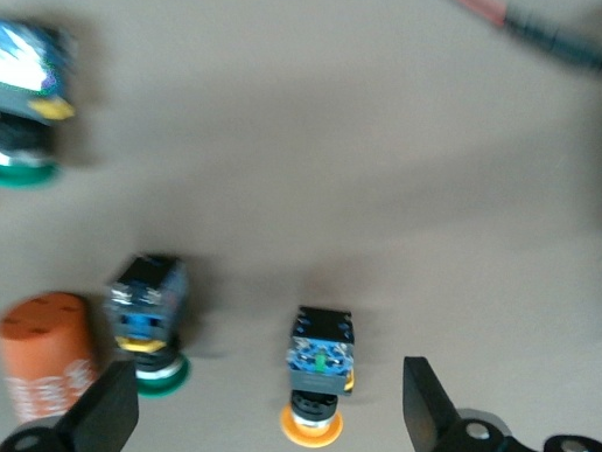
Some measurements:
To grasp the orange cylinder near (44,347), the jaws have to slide left.
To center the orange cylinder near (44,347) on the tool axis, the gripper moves 0.134 meters to the left and 0.029 meters down.
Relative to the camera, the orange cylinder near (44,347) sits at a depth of 0.251 meters.
